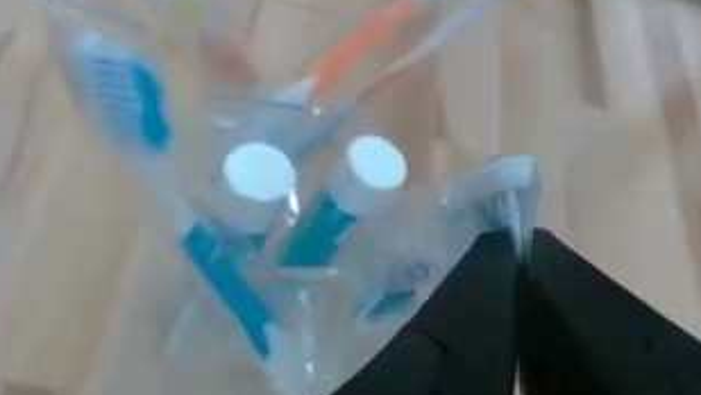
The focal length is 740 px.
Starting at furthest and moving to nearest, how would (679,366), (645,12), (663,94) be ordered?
1. (645,12)
2. (663,94)
3. (679,366)

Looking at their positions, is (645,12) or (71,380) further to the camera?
(645,12)

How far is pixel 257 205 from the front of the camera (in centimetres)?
23.7

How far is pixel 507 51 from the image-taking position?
479 millimetres

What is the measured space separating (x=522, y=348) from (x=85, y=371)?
229mm

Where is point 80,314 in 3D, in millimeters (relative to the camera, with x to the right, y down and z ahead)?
(-99, 43, 294)

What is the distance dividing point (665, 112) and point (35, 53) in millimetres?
409

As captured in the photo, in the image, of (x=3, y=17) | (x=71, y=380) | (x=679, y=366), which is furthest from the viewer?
(x=3, y=17)

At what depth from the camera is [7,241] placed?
0.979 feet

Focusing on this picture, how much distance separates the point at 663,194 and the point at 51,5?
37.1cm

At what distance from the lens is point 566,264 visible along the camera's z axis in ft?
0.295

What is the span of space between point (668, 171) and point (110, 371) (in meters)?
0.365

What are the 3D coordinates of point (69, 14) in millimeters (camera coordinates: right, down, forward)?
(-132, -88, 365)

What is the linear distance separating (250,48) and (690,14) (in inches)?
16.70

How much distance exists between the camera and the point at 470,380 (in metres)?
0.063

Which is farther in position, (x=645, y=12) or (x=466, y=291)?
(x=645, y=12)

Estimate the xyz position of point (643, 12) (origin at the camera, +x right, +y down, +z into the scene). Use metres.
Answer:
(0.246, -0.155, 0.580)

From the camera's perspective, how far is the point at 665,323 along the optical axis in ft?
0.239

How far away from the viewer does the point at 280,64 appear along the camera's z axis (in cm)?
39.8

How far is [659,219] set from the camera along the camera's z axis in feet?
1.462

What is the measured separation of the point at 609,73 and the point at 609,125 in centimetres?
5.4

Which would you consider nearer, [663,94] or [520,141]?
[520,141]

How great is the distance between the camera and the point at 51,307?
0.291 meters
